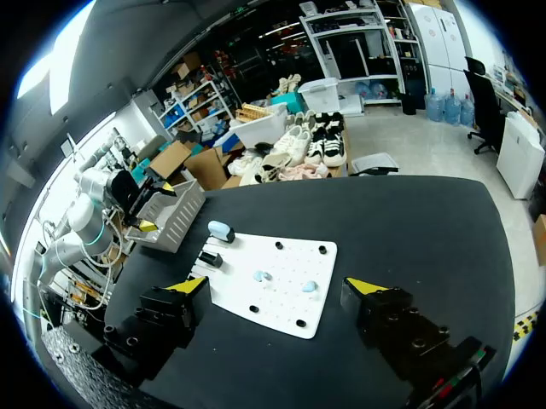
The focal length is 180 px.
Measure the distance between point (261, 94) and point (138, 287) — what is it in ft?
13.11

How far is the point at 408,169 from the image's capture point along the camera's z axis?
1.27 m

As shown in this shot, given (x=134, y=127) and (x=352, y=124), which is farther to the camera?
(x=134, y=127)

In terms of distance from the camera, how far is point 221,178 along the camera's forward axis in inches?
64.25

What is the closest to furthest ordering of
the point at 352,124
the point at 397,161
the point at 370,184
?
the point at 370,184 < the point at 397,161 < the point at 352,124

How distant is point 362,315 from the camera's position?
69 millimetres

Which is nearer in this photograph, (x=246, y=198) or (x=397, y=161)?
(x=246, y=198)

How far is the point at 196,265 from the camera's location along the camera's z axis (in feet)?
1.23

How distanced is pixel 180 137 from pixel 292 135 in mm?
3990

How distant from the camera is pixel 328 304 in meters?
0.23

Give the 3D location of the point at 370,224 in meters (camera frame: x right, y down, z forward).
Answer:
(0.164, 0.019, 0.284)

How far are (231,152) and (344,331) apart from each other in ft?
7.13

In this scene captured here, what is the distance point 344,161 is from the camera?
798 millimetres

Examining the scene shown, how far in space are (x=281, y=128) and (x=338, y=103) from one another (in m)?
0.49

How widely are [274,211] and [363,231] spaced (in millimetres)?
199

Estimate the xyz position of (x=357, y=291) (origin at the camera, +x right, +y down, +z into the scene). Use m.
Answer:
(0.041, 0.040, 0.080)

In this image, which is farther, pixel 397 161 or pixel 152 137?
pixel 152 137

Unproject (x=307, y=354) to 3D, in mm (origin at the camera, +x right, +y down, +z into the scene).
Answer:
(42, 193, 190)

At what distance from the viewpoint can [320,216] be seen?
0.34 m

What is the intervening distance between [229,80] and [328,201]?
3.74 meters

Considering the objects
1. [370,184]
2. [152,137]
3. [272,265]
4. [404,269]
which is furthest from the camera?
[152,137]

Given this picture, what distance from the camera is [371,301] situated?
0.206ft

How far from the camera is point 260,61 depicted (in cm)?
262.9
